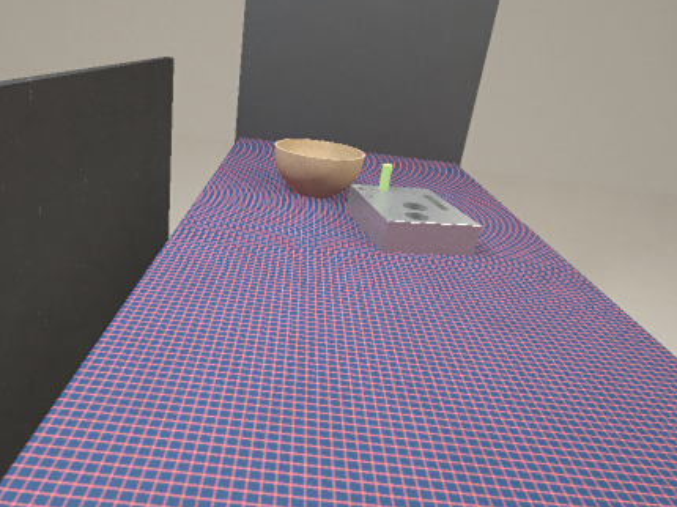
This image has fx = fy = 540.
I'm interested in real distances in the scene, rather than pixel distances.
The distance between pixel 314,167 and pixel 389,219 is 207 millimeters.
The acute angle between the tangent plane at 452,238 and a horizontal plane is 90°.
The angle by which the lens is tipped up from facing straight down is 69°.
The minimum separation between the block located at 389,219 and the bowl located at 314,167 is 26 millimeters.
